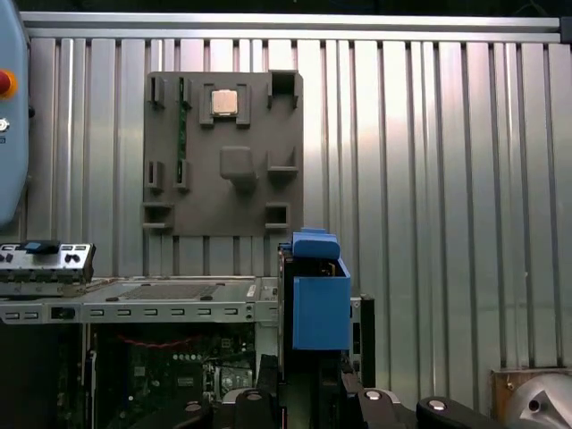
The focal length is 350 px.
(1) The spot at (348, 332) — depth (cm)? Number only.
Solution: 12.3
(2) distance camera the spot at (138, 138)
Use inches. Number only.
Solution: 18.3
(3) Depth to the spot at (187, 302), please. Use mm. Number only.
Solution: 294
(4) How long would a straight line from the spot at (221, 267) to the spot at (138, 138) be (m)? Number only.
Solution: 0.204
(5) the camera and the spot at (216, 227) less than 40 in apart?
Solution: Yes.
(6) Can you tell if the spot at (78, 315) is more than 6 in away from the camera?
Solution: Yes.
